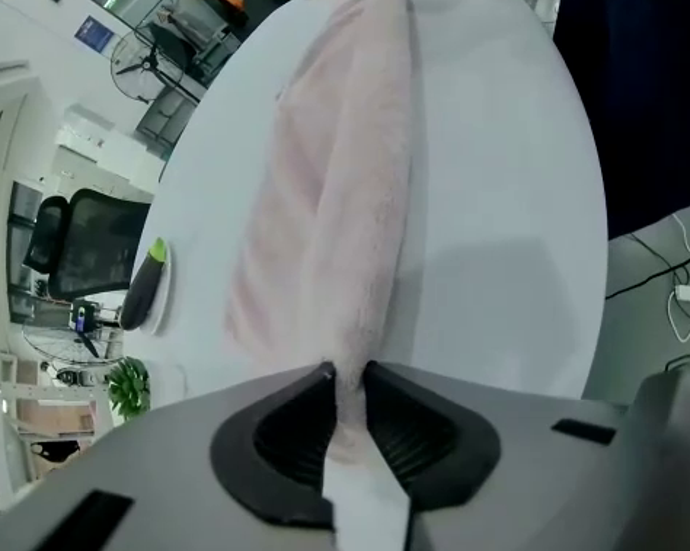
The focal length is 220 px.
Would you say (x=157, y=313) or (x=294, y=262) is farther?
(x=157, y=313)

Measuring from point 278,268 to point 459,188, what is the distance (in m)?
0.134

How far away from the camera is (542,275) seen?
0.094 metres

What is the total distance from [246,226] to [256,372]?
133 millimetres

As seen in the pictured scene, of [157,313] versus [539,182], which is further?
[157,313]

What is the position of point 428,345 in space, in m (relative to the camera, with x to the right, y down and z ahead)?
(0.046, 0.039, 0.115)

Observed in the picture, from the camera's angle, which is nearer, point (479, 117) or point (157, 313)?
point (479, 117)

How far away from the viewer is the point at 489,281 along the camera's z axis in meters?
0.106

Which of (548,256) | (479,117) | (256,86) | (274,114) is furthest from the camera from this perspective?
(256,86)

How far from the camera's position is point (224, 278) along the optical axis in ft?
0.660

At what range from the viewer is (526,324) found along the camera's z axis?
0.311ft

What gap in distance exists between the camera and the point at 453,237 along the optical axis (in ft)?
0.388

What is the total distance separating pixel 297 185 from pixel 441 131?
11.5 cm

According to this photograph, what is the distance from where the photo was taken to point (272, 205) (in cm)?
16.8

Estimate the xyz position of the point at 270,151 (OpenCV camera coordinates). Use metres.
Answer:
(-0.079, -0.129, 0.202)

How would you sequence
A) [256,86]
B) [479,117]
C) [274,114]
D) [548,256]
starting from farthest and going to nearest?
[256,86] > [274,114] > [479,117] > [548,256]

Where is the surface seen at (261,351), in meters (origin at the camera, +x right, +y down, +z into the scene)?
(-0.062, 0.057, 0.154)

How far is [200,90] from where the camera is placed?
6.494 feet

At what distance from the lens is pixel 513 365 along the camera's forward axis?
3.73 inches

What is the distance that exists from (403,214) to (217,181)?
0.250 meters

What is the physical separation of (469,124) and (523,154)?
4.3cm

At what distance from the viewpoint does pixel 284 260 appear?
0.509 feet
